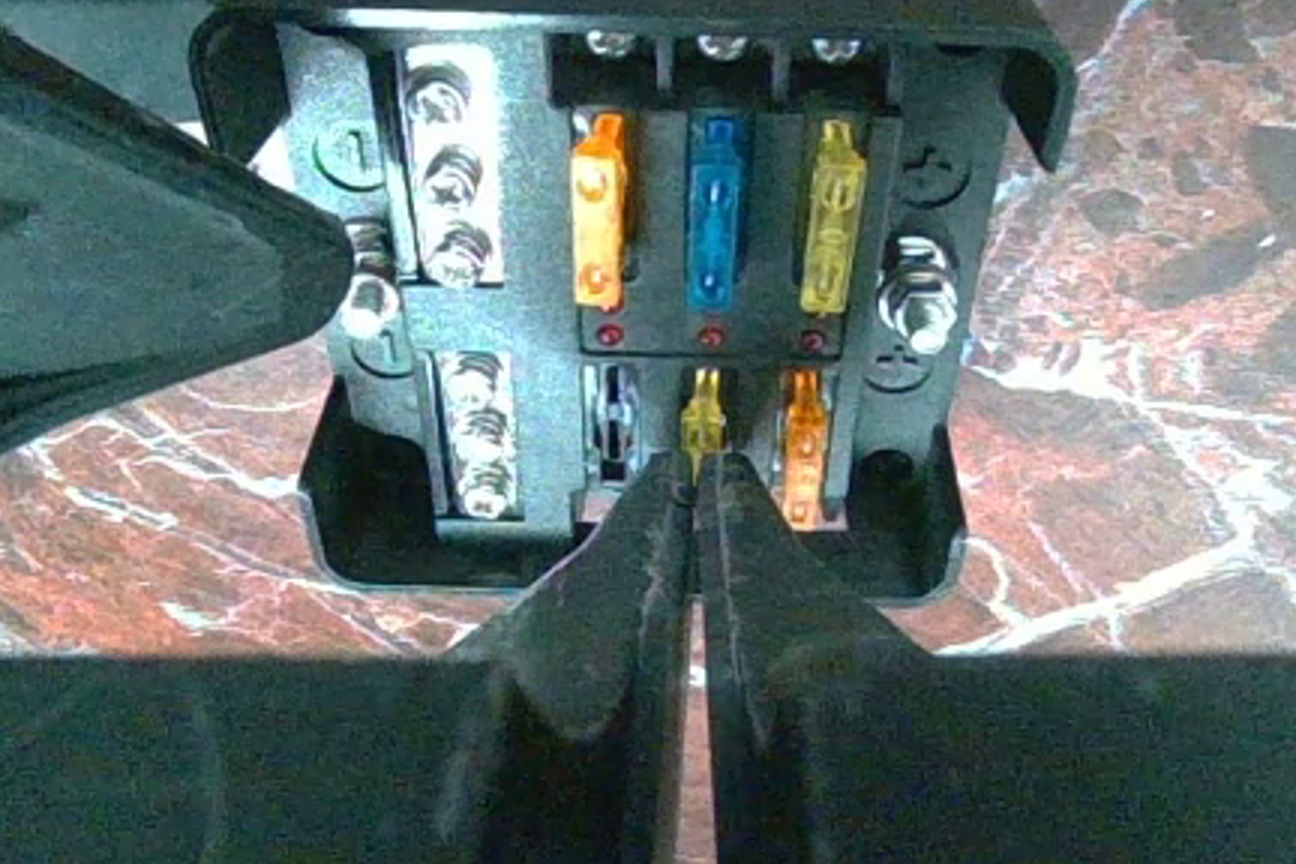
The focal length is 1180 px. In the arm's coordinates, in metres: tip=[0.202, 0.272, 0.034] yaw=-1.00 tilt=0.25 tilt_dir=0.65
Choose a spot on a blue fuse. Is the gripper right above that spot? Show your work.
Blue fuse: at (718, 160)
Going straight down, the gripper lands at: (670, 326)
Offset right in the image ≈ 0.008 m
Offset up in the image ≈ 0.045 m
Image right, in the arm's axes = (cos(yaw), sin(yaw)) = (cos(-1.00), sin(-1.00)) = (0.540, -0.841)
Image up, in the arm's axes = (-sin(yaw), cos(yaw)) = (0.841, 0.540)
Move = offset right × image right + offset up × image up = 0.008 × (0.540, -0.841) + 0.045 × (0.841, 0.540) = (0.042, 0.018) m
New position = tip + move = (0.202, 0.272) + (0.042, 0.018) = (0.244, 0.290) m
Distance to move = √(0.042² + 0.018²) = 0.046 m
Lined up (within 0.02 m)? 0.046 ≥ 0.02, so no
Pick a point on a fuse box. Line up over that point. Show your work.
Fuse box: at (658, 175)
Going straight down, the gripper lands at: (670, 326)
Offset right in the image ≈ 0.001 m
Offset up in the image ≈ 0.040 m
Image right, in the arm's axes = (cos(yaw), sin(yaw)) = (cos(-1.00), sin(-1.00)) = (0.540, -0.841)
Image up, in the arm's axes = (-sin(yaw), cos(yaw)) = (0.841, 0.540)
Move = offset right × image right + offset up × image up = 0.001 × (0.540, -0.841) + 0.040 × (0.841, 0.540) = (0.034, 0.021) m
New position = tip + move = (0.202, 0.272) + (0.034, 0.021) = (0.236, 0.293) m
Distance to move = √(0.034² + 0.021²) = 0.040 m
Lined up already (within 0.02 m)? 0.040 ≥ 0.02, so no
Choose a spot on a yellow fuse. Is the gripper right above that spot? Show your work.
Yellow fuse: at (838, 169)
Going straight down, the gripper lands at: (670, 326)
Offset right in the image ≈ 0.020 m
Offset up in the image ≈ 0.044 m
Image right, in the arm's axes = (cos(yaw), sin(yaw)) = (cos(-1.00), sin(-1.00)) = (0.540, -0.841)
Image up, in the arm's axes = (-sin(yaw), cos(yaw)) = (0.841, 0.540)
Move = offset right × image right + offset up × image up = 0.020 × (0.540, -0.841) + 0.044 × (0.841, 0.540) = (0.048, 0.007) m
New position = tip + move = (0.202, 0.272) + (0.048, 0.007) = (0.250, 0.279) m
Distance to move = √(0.048² + 0.007²) = 0.049 m
Lined up (within 0.02 m)? 0.049 ≥ 0.02, so no
